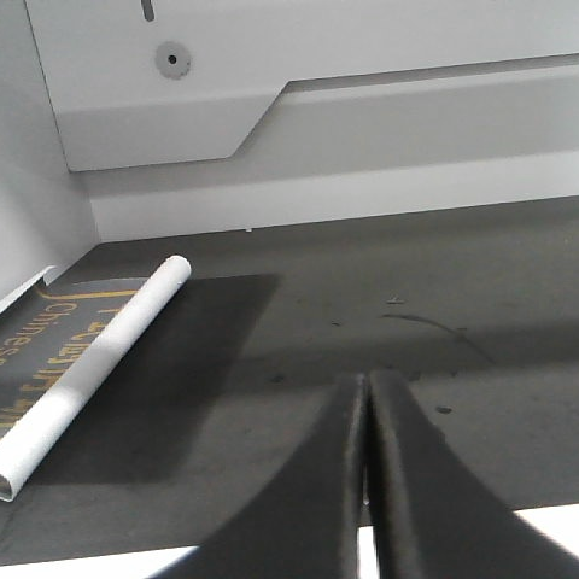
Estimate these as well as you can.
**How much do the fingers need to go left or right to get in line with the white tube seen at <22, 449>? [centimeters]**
Seen from the wrist camera, the white tube seen at <22, 449> is offset from the fingertips by 24.1 cm to the left.

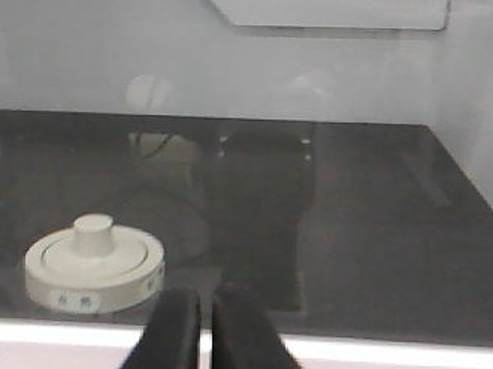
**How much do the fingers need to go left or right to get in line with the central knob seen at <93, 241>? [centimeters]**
Seen from the wrist camera, the central knob seen at <93, 241> is offset from the fingertips by 6.4 cm to the left.

